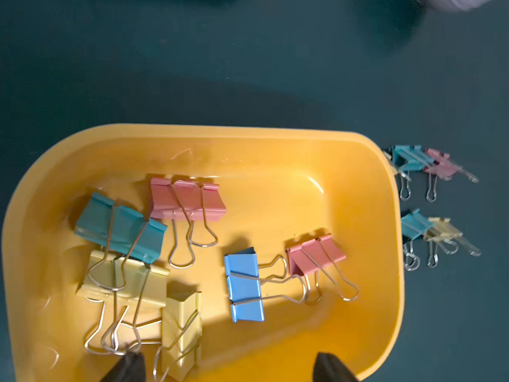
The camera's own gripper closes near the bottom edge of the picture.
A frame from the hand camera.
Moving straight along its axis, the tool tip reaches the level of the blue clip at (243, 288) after 9.2 cm.
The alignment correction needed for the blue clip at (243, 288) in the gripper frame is 1.0 cm to the right and 4.4 cm down.
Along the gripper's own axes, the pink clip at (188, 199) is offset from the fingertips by 2.9 cm to the left, 2.1 cm up and 10.2 cm forward.
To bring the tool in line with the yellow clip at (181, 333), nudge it left.
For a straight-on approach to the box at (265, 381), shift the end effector 2.3 cm to the right and 8.1 cm down.
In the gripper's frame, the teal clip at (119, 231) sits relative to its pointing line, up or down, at 1.1 cm up.
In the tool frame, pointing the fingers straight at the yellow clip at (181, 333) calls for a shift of 3.2 cm to the left and 5.1 cm down.
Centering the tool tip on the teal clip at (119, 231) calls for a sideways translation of 6.8 cm to the left.
